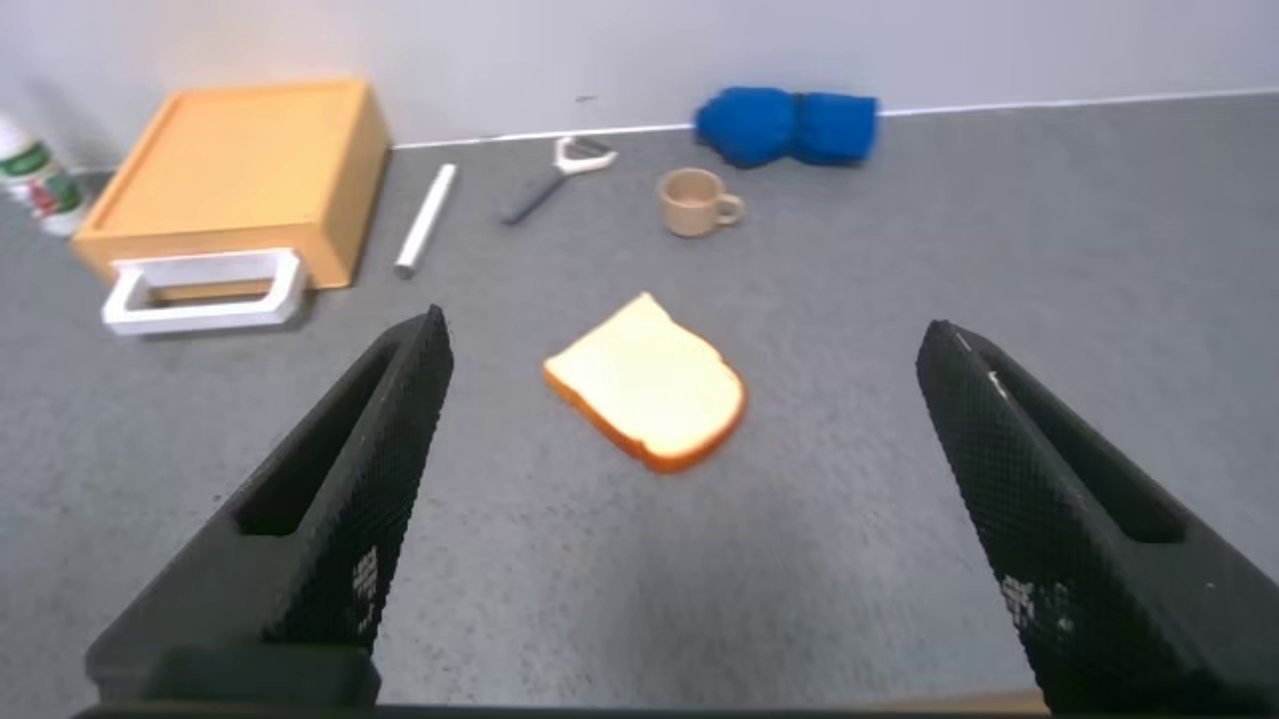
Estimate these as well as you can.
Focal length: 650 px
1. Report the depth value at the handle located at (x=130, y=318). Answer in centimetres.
about 50 centimetres
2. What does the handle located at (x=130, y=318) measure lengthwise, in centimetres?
about 16 centimetres
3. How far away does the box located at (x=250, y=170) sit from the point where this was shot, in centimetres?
about 56 centimetres
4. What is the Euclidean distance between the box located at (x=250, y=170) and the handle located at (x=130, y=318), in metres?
about 0.16 metres
